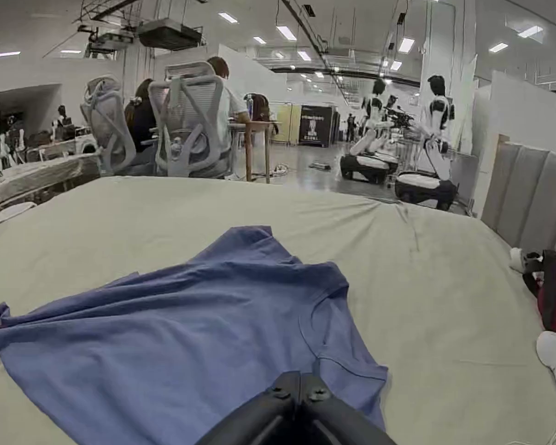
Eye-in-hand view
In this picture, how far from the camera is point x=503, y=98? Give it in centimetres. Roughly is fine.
186 centimetres
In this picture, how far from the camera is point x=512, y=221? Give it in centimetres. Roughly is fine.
49 centimetres
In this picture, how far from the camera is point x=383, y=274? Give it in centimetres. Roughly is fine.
36 centimetres
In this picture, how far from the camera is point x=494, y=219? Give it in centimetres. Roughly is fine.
53 centimetres
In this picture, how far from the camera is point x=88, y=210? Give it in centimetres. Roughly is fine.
87 centimetres
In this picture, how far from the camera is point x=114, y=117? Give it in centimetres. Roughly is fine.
152 centimetres
